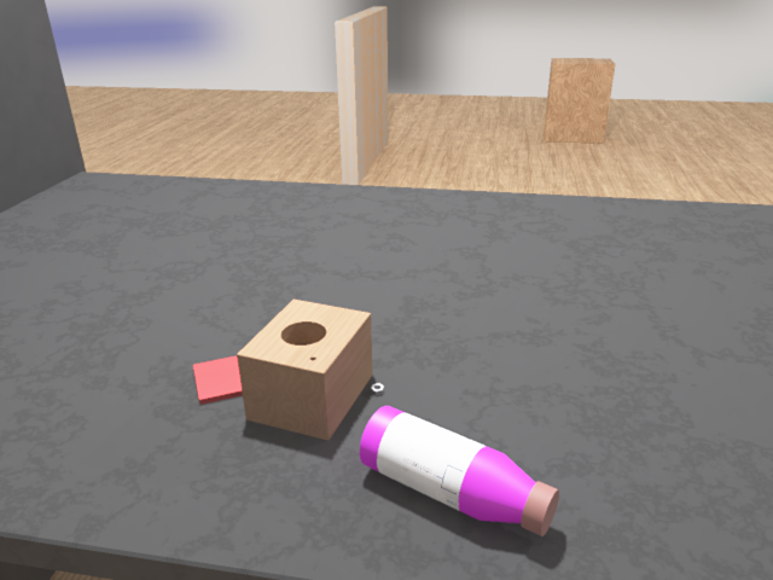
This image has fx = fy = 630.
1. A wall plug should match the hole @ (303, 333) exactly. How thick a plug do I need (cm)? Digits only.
3.7
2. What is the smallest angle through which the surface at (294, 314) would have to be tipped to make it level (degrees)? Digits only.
0
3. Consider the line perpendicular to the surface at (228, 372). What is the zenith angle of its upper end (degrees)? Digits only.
0
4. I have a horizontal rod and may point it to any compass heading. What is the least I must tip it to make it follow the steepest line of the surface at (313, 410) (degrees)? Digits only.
90
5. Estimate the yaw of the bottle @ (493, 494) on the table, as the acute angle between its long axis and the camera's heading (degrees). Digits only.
56
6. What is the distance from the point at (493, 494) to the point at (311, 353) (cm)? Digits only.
17.1
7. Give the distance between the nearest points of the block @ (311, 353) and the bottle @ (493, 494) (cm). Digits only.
4.4
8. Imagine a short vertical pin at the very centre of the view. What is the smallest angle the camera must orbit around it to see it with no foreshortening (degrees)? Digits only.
28
